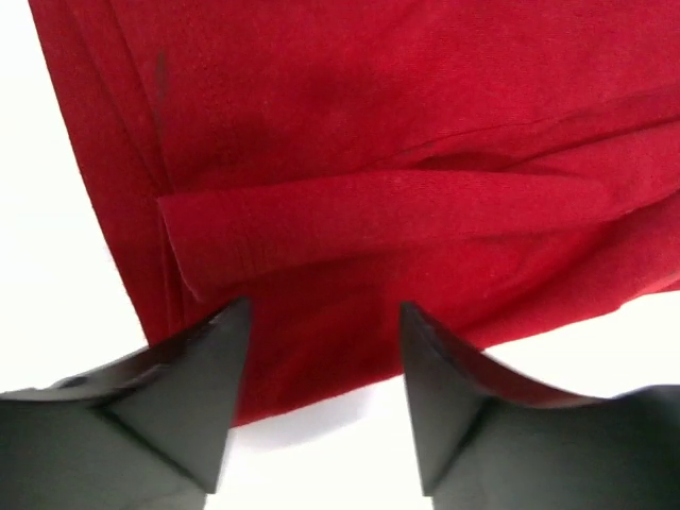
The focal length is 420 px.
what depth is the point at [495, 482] at
Use cm. Just the number. 6.1
If you measured from the camera, would the point at [272, 171] or the point at [669, 165] be closer? point at [272, 171]
What's the straight distance from the point at [272, 171] over to the point at [669, 165]? Use cm. Just the number. 19.0
Give me the range from the camera to the point at [311, 193]. Use cm. Just the number. 14.1
Is the point at [192, 21] nearer to the point the photo was taken from than the point at [189, 296]? Yes.
From this vantage point, how far off is the point at [308, 47]? Use cm. Just the number. 13.6
